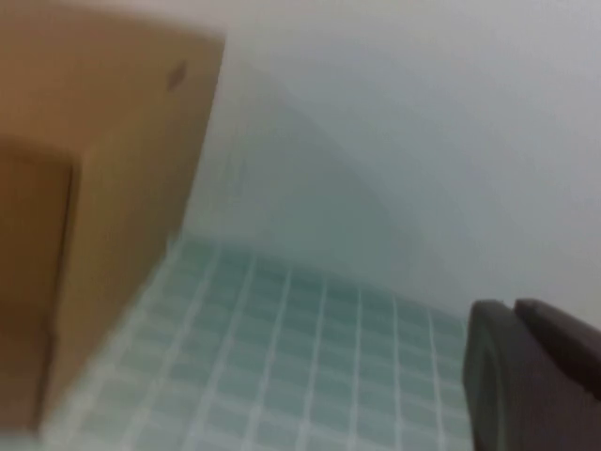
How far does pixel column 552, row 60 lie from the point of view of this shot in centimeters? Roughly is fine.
Approximately 52 cm.
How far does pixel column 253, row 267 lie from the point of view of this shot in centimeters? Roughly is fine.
Approximately 63 cm.
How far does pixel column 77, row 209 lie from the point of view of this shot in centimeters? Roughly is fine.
Approximately 29 cm.
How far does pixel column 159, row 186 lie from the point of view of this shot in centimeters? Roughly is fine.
Approximately 46 cm.
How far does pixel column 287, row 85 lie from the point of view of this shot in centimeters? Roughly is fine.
Approximately 57 cm.
